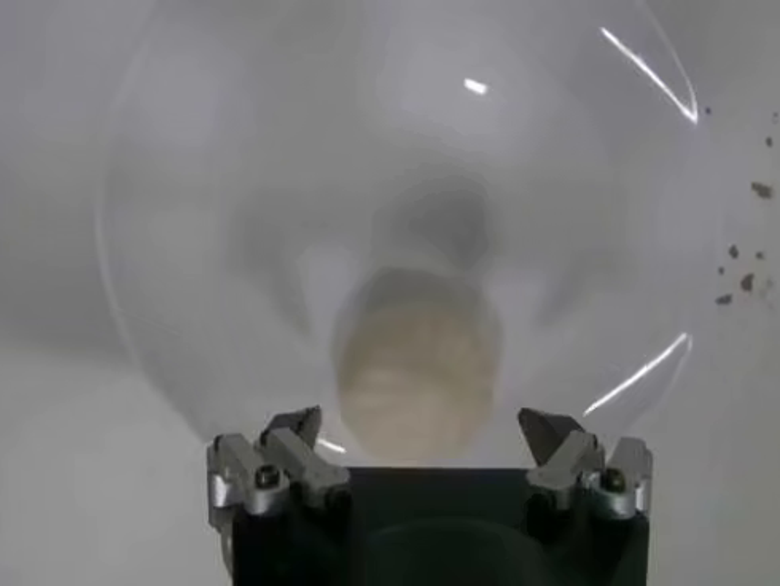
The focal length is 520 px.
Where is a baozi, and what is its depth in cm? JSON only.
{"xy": [416, 365], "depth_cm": 27.3}
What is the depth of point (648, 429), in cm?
30.6
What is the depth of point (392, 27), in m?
0.278
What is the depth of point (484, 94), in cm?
28.7
